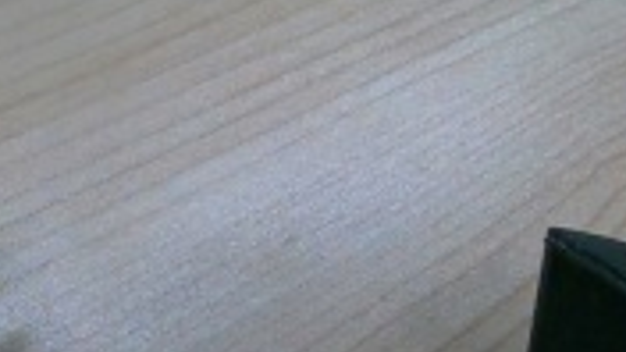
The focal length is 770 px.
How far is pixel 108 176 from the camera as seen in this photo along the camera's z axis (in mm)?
117

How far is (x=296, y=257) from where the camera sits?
114 mm

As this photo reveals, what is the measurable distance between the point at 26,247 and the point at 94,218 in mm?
11

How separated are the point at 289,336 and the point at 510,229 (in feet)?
0.125

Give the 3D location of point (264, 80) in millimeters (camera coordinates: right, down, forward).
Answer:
(-9, -16, 132)

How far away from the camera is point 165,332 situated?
0.104m

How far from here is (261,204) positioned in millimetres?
118

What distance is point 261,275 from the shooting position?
0.111m

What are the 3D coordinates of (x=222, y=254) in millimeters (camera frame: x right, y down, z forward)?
(-14, 11, 112)

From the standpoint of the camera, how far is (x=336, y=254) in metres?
0.115

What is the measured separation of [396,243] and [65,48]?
0.212ft

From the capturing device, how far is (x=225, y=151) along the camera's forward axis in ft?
0.402

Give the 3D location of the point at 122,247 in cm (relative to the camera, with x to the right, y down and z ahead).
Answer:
(-2.8, 1.0, 11.1)

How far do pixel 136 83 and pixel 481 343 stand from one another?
0.221 ft

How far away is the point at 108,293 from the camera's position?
0.349 feet

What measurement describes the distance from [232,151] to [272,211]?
0.012 metres

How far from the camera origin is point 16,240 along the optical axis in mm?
109
